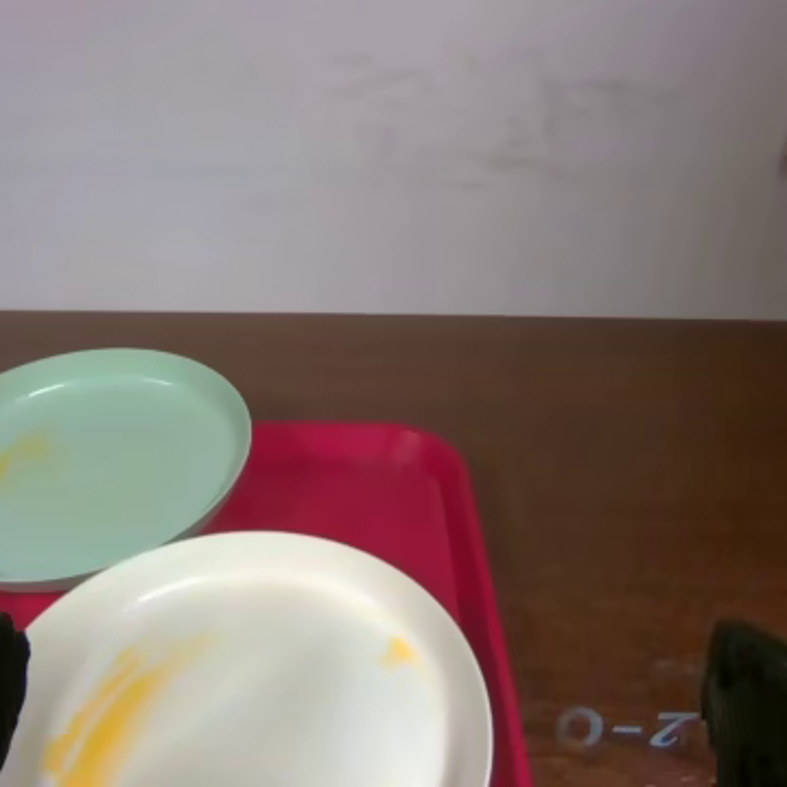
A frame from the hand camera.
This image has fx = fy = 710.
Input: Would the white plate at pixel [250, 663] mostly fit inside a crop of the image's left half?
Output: yes
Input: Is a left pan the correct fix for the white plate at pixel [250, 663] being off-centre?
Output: yes
